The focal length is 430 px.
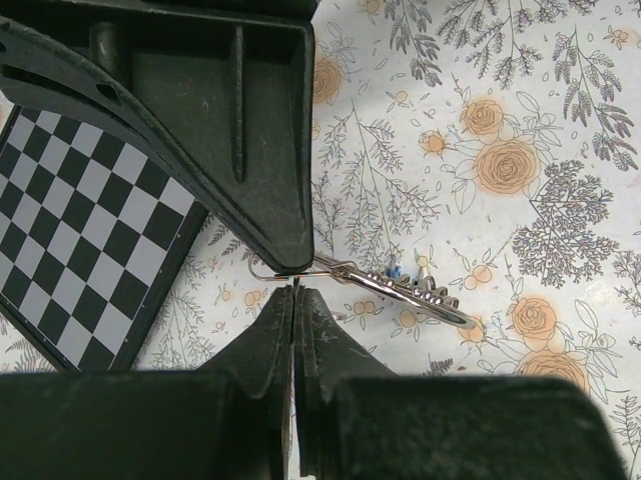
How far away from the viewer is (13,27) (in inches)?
4.33

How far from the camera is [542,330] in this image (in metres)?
0.28

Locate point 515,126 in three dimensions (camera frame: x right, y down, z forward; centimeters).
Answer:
(13.8, -8.1, 31.0)

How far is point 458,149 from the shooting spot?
0.32 metres

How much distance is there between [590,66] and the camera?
0.30 metres

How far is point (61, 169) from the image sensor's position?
44.5 cm

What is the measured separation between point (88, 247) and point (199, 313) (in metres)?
0.14

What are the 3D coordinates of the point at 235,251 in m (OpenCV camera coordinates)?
(-0.075, 0.010, 0.376)

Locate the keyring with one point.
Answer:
(344,270)

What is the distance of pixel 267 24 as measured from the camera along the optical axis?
132mm

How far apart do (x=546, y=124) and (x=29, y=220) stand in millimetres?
497

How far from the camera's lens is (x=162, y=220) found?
15.16 inches

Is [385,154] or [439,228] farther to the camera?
[385,154]

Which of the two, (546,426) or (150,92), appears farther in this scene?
(150,92)

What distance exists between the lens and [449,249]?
1.027 feet

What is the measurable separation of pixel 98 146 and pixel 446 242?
0.35 metres

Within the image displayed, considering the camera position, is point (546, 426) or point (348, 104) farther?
point (348, 104)

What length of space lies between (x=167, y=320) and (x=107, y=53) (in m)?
0.31
